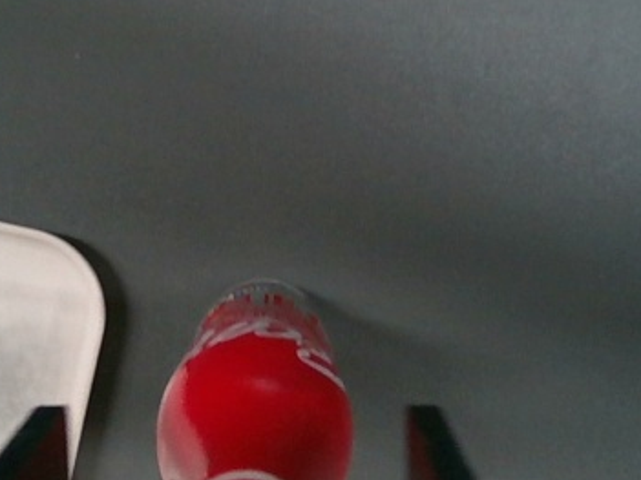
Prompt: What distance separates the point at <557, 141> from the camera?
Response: Somewhere near 29.8 cm.

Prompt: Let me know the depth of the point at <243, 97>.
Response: Roughly 28.3 cm.

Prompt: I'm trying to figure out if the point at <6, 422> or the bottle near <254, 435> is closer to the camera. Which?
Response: The bottle near <254, 435> is nearer.

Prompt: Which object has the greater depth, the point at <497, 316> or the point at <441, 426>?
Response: The point at <497, 316> is further.

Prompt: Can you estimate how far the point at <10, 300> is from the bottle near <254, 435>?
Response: roughly 16.0 cm

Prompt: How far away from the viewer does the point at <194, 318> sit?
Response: Around 28.8 cm.

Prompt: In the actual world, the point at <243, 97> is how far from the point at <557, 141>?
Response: About 13.2 cm.

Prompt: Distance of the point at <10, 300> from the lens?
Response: Depth: 27.9 cm.

